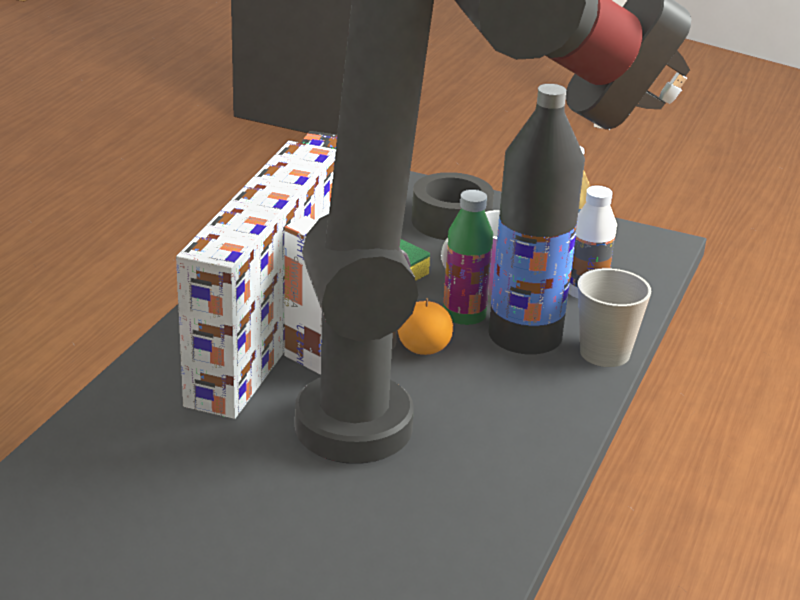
What is the distance between the bottle near (593, 236) and the plug near (672, 88), measured point to point?
A: 71 centimeters B: 18 centimeters C: 9 centimeters D: 35 centimeters

D

Next, the distance between pixel (452, 187) and the cup near (608, 321).
A: 42 centimeters B: 22 centimeters

A

Please tell me the depth of the plug near (672, 88) as seen from the camera.
A: 68 centimeters B: 131 centimeters

B

Give me the range from the camera to the cup near (608, 321).
A: 152 centimeters B: 92 centimeters

A

Can you estimate how far pixel (382, 355) is from pixel (549, 146)?
A: 21 centimeters B: 30 centimeters C: 43 centimeters

B

Distance of pixel (452, 187) from the lens?
A: 327 centimeters B: 186 centimeters C: 106 centimeters D: 572 centimeters

B

I want to know how far the bottle near (593, 236) is from the camera.
A: 256 centimeters B: 164 centimeters

B

Is pixel (549, 146) nearer the camera than pixel (737, 568) is?
A: Yes B: No

A

